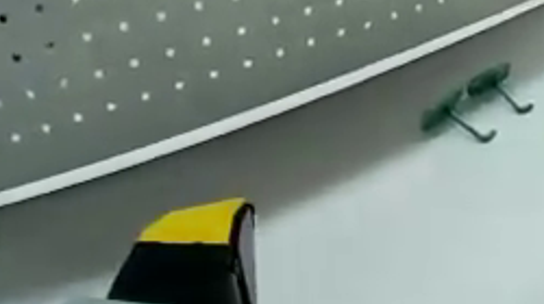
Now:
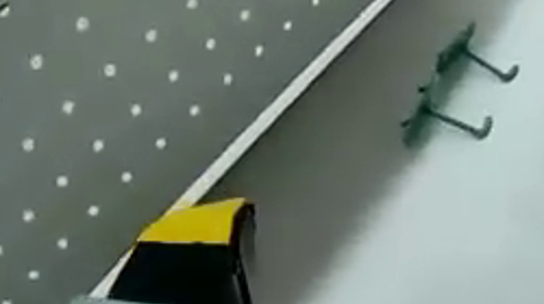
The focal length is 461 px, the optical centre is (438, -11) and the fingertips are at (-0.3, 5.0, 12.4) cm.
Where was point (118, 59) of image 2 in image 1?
[206, 0]
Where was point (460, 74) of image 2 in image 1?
[485, 100]
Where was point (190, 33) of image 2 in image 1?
[268, 5]
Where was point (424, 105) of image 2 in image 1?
[447, 107]
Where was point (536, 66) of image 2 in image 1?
out of view
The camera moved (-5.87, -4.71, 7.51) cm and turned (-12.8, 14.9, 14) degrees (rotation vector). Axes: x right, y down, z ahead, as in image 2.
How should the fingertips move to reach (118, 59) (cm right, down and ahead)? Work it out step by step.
In image 1: (206, 0)
Lens distortion: too large to triangulate
Depth ≈ 16.2 cm
Right of the camera ≈ -13.8 cm
Down from the camera ≈ 3.0 cm
From the fingertips = (right, down, depth) - fingertips = (-13.8, 3.0, 16.2) - (-0.3, 5.0, 12.4) = (-13.5, -2.0, 3.8) cm
If I closed now, would that point be between the fingertips? no
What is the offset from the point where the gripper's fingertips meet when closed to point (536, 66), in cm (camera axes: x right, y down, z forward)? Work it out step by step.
In image 1: out of view, so can't triangulate
Depth ≈ 29.2 cm
Right of the camera ≈ 6.4 cm
Down from the camera ≈ 5.0 cm
From the fingertips = (right, down, depth) - fingertips = (6.4, 5.0, 29.2) - (-0.3, 5.0, 12.4) = (6.7, 0.0, 16.8) cm
If I closed now, would that point be between the fingertips? no
